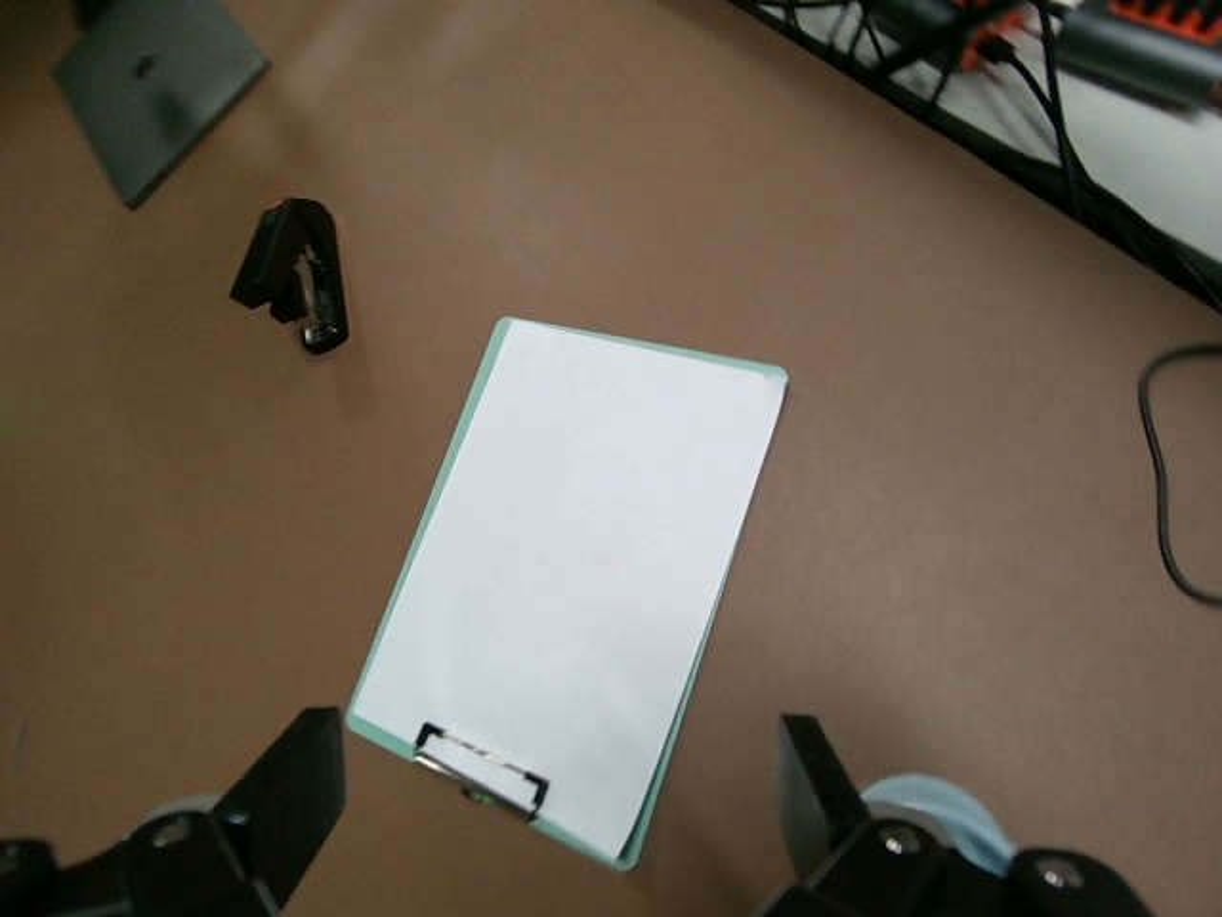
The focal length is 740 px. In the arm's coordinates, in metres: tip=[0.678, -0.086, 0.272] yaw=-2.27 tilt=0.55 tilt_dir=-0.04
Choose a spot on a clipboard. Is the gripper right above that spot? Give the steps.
Clipboard: pixel (531, 663)
Spot straight below the gripper: (769, 709)
Offset right in the image ~ -0.146 m
Offset up in the image ~ 0.029 m
Image right, in the arm's axes = (cos(yaw), sin(yaw)) = (cos(-2.27), sin(-2.27)) = (-0.644, -0.765)
Image up, in the arm's axes = (-sin(yaw), cos(yaw)) = (0.765, -0.644)
Move = offset right * image right + offset up * image up = -0.146 * (-0.644, -0.765) + 0.029 * (0.765, -0.644) = (0.116, 0.093) m
New position = tip + move = (0.678, -0.086) + (0.116, 0.093) = (0.794, 0.007) m
Distance to move = sqrt(0.116**2 + 0.093**2) = 0.149 m
Lined up (within 0.02 m)? 0.149 >= 0.02, so no
